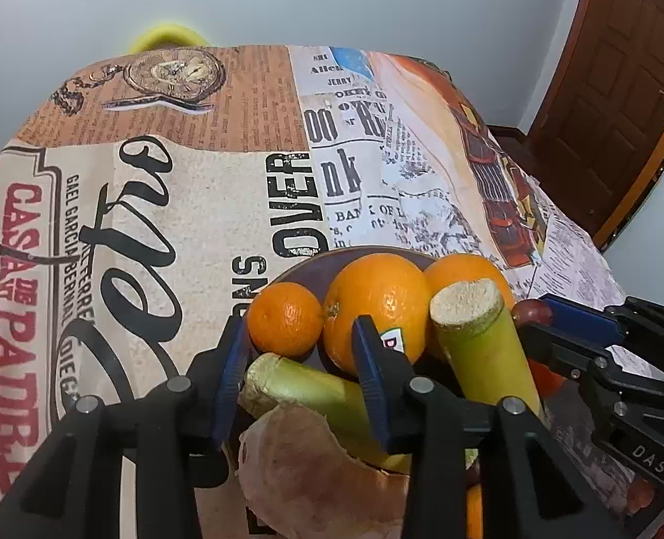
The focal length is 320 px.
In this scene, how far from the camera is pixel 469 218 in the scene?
267 mm

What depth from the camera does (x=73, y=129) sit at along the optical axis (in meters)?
0.213

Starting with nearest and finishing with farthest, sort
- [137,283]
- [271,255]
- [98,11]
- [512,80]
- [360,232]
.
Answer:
1. [137,283]
2. [271,255]
3. [360,232]
4. [98,11]
5. [512,80]

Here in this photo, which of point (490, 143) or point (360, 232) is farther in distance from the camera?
point (490, 143)

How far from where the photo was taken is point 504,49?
1.214 m

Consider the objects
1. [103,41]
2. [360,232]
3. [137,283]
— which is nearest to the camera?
[137,283]

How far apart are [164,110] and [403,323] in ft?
0.965

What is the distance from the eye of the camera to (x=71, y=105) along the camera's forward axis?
0.218 m

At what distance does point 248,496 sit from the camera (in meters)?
0.090

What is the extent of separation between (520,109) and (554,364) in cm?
220.8

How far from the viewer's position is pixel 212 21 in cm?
76.8

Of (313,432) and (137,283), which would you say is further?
(137,283)

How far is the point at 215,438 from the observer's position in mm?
66

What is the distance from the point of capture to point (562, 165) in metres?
1.516

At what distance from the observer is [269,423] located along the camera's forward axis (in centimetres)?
10.3

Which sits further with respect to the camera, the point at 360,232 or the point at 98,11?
the point at 98,11

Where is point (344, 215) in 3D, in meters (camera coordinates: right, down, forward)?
(0.010, -0.043, 0.251)

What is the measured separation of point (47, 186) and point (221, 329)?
0.696 ft

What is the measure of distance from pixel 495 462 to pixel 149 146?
0.972 feet

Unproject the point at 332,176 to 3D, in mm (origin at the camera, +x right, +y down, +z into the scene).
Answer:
(1, -82, 272)

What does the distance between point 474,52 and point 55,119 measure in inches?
66.41

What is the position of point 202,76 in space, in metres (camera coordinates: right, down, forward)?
(-0.152, -0.232, 0.307)

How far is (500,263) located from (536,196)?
15.7cm
